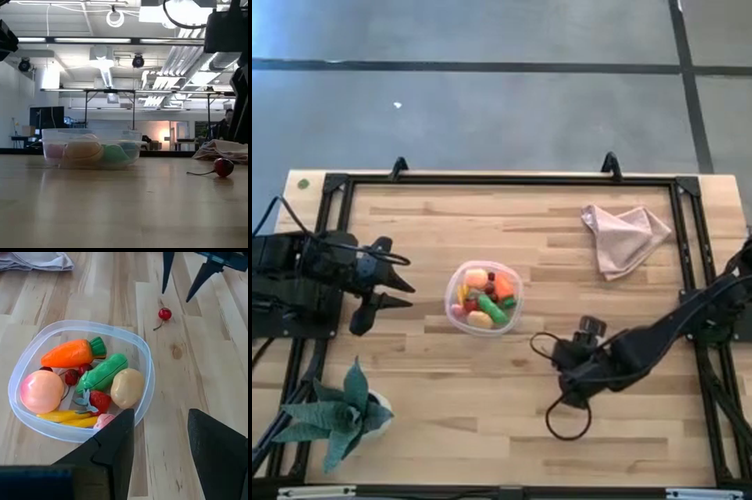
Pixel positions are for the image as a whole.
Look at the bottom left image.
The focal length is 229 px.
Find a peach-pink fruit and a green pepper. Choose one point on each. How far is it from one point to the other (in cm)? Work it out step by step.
Peach-pink fruit: at (41, 390), depth ≈ 27.8 cm
Green pepper: at (102, 372), depth ≈ 31.6 cm
Offset across the image ≈ 7.1 cm
Depth offset = 31.6 - 27.8 = 3.8 cm
Total distance = √(offset across the image² + depth offset²) = √(7.1² + 3.8²) = 8.1 cm
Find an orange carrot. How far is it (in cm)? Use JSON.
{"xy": [68, 353], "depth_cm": 31.8}
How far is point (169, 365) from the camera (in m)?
0.38
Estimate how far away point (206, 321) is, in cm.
46.3
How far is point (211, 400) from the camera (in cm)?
35.2
